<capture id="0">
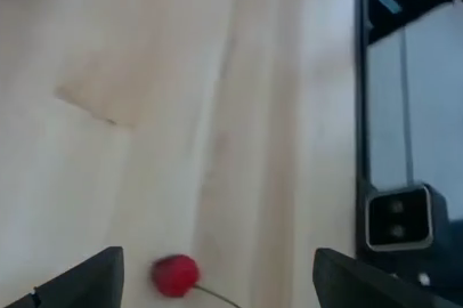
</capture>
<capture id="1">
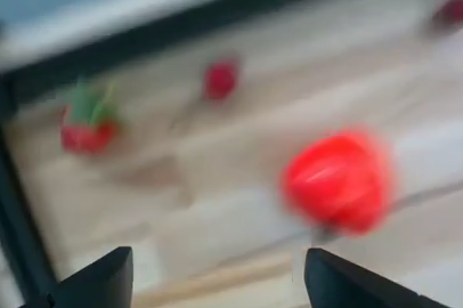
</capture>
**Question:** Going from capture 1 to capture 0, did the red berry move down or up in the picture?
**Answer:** down

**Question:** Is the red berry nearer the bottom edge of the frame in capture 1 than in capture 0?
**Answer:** no

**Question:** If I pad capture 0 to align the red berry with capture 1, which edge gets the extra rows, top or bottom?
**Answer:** bottom

